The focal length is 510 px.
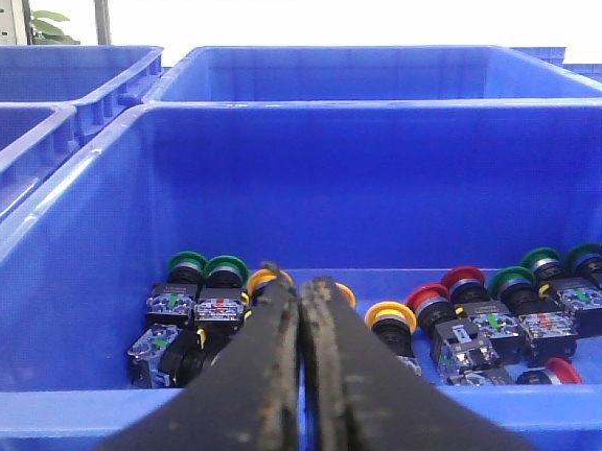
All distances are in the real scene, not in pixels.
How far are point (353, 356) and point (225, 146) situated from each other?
1.168 ft

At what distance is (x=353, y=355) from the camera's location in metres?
0.084

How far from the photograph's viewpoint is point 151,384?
1.141ft

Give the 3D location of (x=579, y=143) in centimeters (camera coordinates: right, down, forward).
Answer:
(23.3, -6.9, 43.0)

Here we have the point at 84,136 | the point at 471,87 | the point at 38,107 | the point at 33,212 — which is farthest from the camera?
the point at 471,87

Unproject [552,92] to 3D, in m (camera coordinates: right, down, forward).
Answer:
(0.268, -0.142, 0.544)

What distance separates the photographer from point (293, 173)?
0.434m

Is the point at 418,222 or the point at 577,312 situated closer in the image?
the point at 577,312

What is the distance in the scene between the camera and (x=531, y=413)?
5.67 inches

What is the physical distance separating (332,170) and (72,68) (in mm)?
460

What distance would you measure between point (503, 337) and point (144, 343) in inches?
9.80

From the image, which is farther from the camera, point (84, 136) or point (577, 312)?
point (84, 136)

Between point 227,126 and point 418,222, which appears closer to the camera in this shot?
point 227,126

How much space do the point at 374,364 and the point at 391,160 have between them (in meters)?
0.363

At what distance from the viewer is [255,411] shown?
68 mm

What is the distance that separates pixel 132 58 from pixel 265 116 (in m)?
0.373

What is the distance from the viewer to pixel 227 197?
0.442 m

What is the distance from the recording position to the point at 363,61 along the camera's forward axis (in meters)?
0.713

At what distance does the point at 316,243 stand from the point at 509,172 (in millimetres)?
178

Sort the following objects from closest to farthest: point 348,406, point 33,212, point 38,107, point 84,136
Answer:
point 348,406 < point 33,212 < point 38,107 < point 84,136

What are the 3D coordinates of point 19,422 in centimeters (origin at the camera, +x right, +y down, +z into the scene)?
(-7.4, 5.1, 13.8)

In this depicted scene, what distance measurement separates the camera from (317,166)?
0.431 meters

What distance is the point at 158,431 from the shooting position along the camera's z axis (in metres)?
0.063
